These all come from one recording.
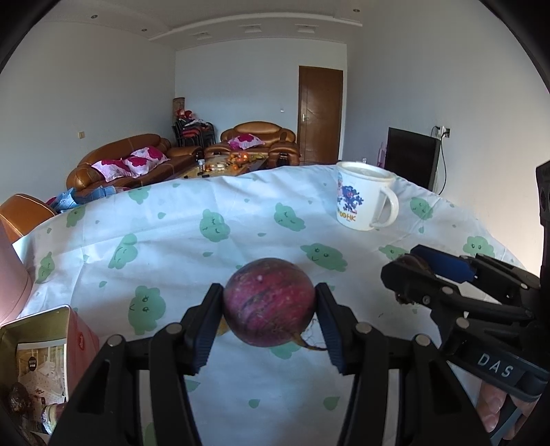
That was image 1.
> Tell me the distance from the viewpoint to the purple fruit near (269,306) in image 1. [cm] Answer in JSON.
{"result_cm": 9.2}
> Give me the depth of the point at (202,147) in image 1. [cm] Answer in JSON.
{"result_cm": 330.7}
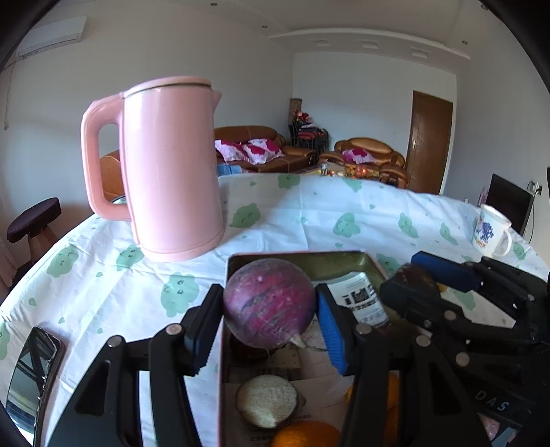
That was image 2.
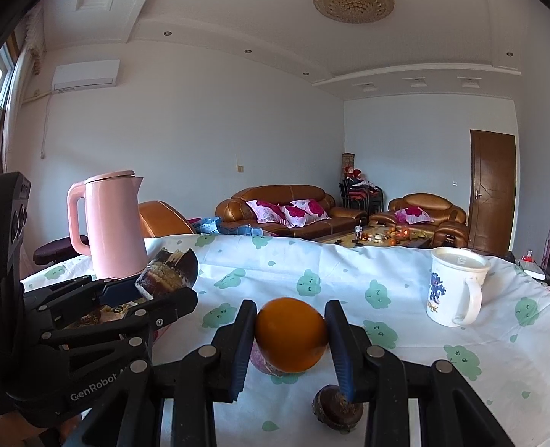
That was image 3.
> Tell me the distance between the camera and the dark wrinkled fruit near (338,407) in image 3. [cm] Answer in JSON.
{"result_cm": 13.1}
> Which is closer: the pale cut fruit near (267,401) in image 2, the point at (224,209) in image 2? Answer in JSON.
{"result": "pale cut fruit near (267,401) in image 2"}
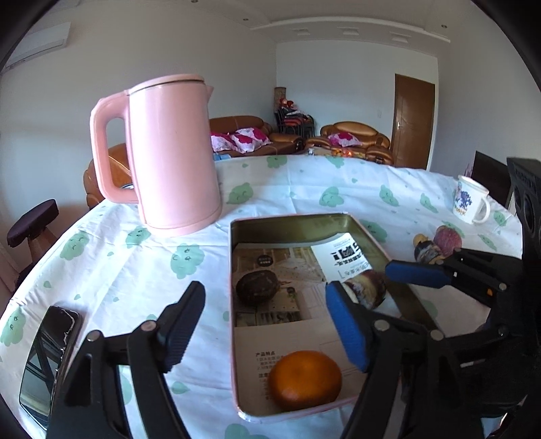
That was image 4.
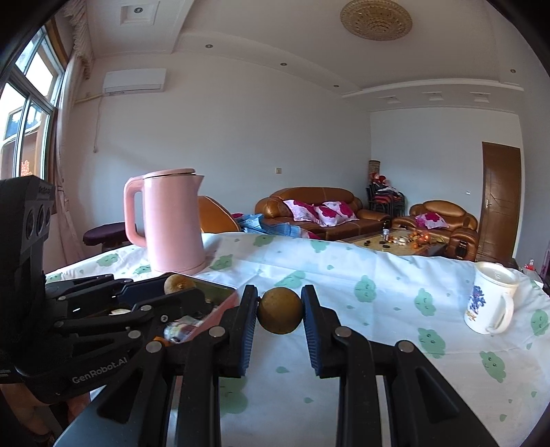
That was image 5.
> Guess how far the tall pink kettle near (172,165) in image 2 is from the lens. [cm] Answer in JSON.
{"result_cm": 21.3}
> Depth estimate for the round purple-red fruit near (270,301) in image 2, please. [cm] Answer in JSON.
{"result_cm": 9.3}
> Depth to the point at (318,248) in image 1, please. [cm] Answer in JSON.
{"result_cm": 27.3}
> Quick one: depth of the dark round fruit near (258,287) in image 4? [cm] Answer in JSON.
{"result_cm": 17.6}
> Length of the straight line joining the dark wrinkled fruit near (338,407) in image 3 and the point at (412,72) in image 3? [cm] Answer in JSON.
{"result_cm": 409.3}
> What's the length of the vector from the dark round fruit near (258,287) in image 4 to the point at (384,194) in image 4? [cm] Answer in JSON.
{"result_cm": 38.0}
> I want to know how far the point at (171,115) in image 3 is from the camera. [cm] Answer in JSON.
{"result_cm": 235.6}
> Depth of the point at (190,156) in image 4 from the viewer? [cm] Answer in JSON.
{"result_cm": 25.7}
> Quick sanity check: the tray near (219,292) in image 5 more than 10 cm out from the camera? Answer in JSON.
{"result": true}
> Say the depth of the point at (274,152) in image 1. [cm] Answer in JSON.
{"result_cm": 309.5}
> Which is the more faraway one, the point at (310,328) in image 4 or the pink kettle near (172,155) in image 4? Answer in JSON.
{"result": "pink kettle near (172,155) in image 4"}
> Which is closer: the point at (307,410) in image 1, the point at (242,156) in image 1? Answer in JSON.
{"result": "point at (307,410) in image 1"}
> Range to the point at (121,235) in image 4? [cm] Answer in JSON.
{"result_cm": 28.2}
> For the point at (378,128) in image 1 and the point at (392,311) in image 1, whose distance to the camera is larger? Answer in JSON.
{"result": "point at (378,128) in image 1"}
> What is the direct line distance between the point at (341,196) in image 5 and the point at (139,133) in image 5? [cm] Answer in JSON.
{"result_cm": 318.0}
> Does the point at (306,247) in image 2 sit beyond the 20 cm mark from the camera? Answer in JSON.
{"result": true}
